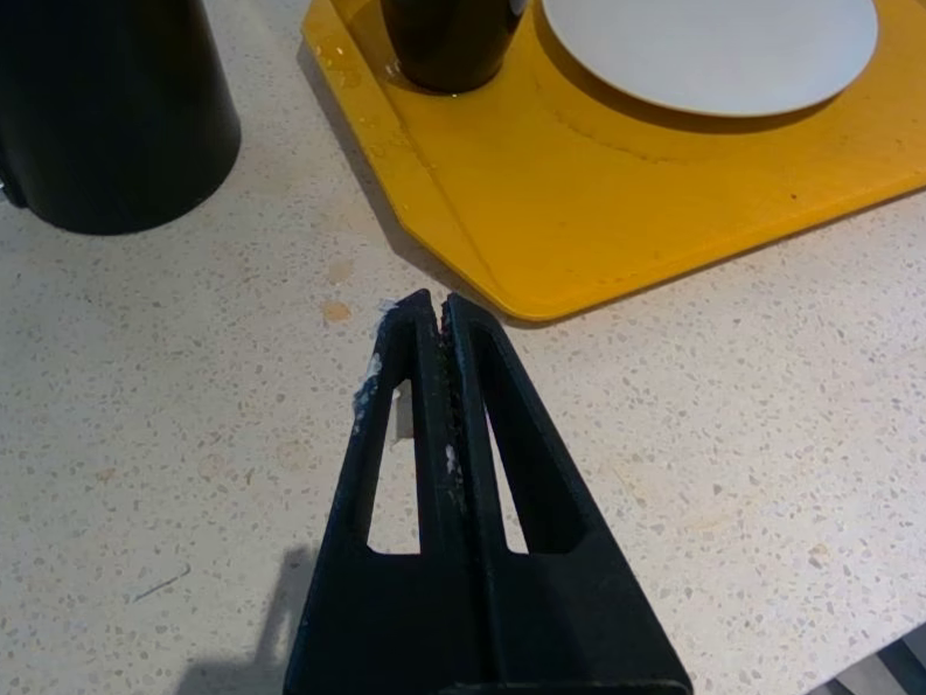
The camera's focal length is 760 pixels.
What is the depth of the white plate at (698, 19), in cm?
45.6
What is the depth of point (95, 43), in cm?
32.4
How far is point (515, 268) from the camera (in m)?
0.39
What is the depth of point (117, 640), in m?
0.31
